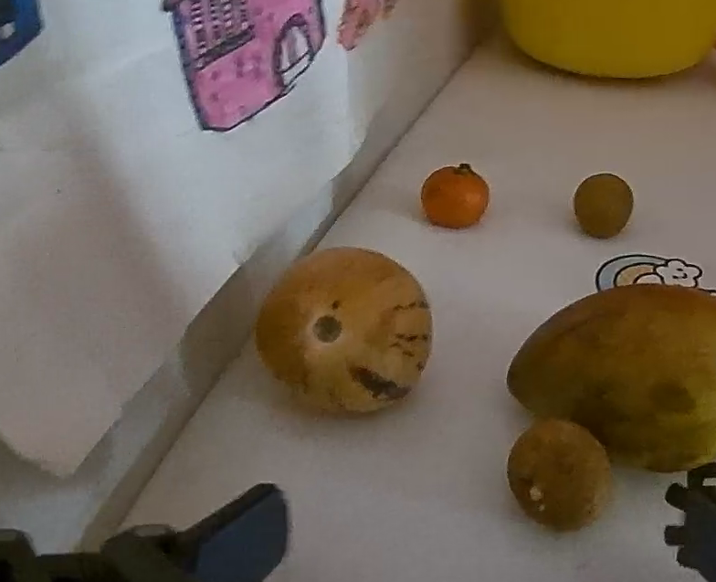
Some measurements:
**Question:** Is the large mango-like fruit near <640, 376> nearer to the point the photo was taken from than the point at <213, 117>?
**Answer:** yes

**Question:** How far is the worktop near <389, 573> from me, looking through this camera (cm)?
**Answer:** 16.0 cm

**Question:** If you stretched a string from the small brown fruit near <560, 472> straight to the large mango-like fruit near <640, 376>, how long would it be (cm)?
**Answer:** 3.1 cm

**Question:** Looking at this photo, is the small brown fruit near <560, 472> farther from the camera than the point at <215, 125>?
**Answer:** no

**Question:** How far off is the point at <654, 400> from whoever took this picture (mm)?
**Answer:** 152 mm

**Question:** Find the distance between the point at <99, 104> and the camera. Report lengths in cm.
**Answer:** 14.7 cm

